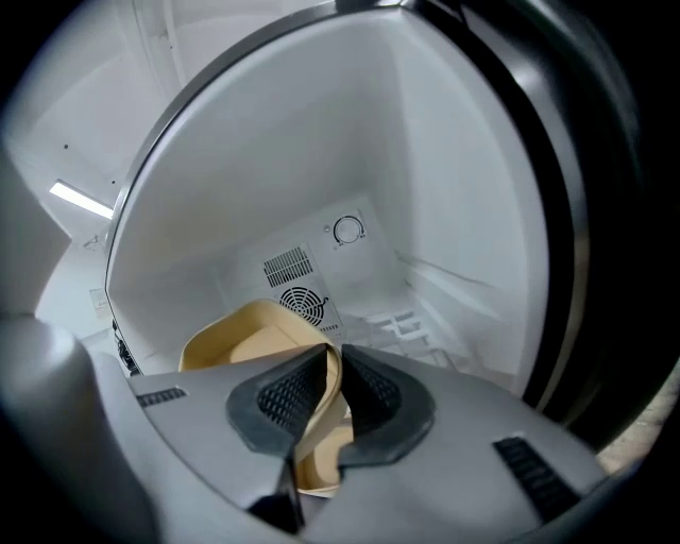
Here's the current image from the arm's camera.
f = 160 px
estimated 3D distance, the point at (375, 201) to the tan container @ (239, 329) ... 23 centimeters
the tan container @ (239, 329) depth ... 16 centimeters
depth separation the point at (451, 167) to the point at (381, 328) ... 22 centimeters
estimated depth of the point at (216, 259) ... 24 centimeters
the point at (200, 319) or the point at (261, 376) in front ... the point at (261, 376)
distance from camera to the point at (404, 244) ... 15 centimeters
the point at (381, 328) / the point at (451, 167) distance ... 27 centimeters
